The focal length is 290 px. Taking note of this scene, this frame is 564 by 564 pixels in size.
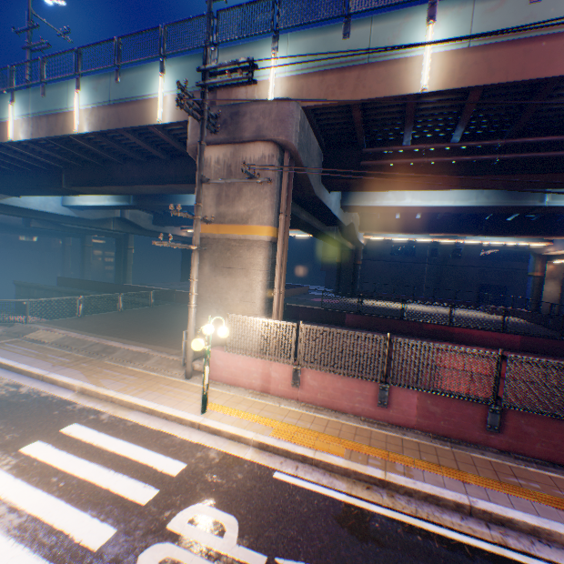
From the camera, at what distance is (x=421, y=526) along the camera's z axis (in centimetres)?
467

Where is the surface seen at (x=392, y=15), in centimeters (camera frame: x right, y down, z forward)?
(342, -822, 904)

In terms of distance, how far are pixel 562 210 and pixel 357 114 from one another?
13550 mm

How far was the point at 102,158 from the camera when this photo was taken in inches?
697

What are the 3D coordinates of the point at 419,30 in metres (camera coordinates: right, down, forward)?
(4.15, -7.56, 8.79)

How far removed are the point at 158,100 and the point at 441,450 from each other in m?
15.5

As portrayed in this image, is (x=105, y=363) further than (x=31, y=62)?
No

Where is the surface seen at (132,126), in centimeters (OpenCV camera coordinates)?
(-657, -681, 1285)

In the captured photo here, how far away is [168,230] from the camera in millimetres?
40759

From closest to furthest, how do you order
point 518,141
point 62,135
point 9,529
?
point 9,529
point 518,141
point 62,135

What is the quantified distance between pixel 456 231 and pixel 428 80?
2063 centimetres

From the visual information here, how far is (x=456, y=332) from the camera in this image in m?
16.2

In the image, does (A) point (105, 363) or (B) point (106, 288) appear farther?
(B) point (106, 288)

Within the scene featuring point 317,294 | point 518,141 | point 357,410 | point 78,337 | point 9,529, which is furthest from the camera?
point 317,294

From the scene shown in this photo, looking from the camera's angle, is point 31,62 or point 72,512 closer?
point 72,512

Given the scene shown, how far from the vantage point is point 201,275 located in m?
11.0

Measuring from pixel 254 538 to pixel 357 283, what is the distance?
37166mm

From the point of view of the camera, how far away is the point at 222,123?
407 inches

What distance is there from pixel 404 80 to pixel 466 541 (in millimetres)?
11222

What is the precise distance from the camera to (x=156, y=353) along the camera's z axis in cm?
1068

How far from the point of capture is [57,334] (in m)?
12.3

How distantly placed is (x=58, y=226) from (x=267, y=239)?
1820 inches

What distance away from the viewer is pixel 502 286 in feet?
149
